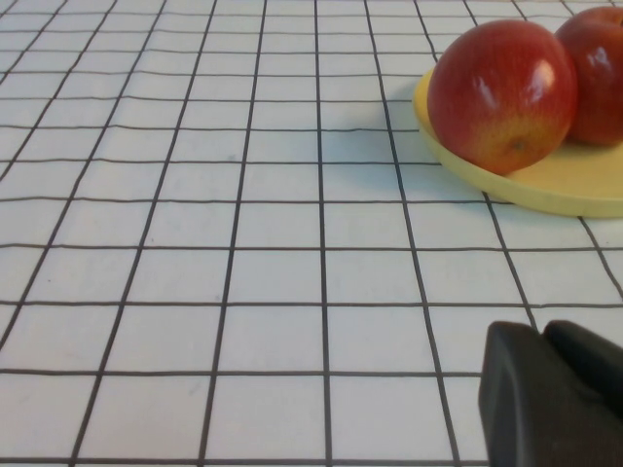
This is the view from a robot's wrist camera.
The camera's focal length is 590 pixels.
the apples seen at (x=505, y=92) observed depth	30 centimetres
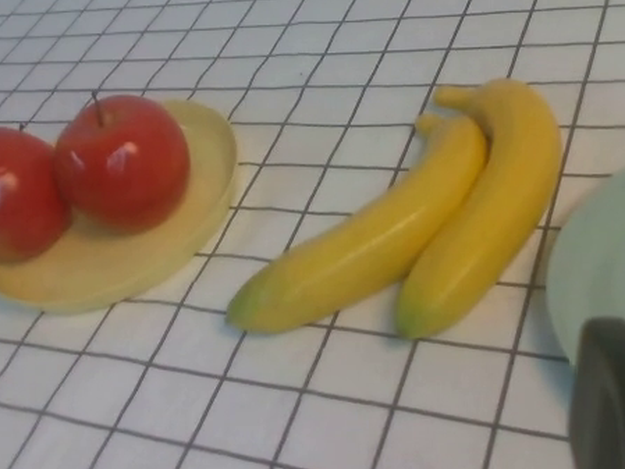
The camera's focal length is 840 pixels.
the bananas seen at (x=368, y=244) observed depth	45 centimetres
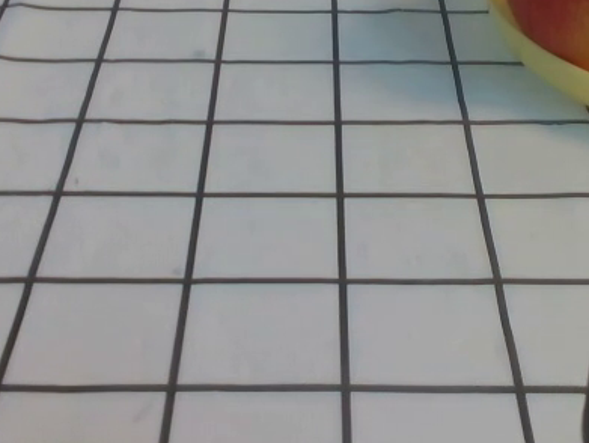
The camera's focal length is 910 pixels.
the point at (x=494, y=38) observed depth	38 centimetres
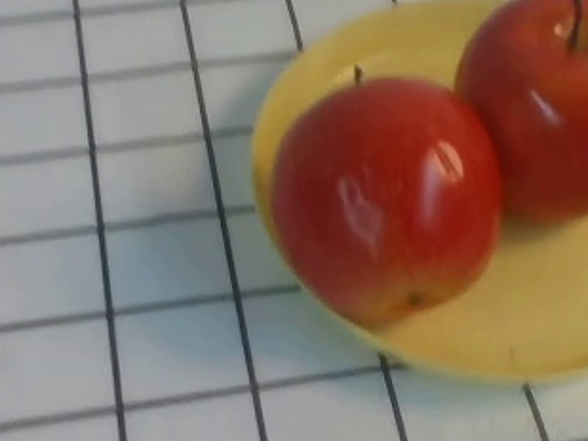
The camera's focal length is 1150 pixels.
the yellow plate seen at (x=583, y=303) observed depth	42 centimetres
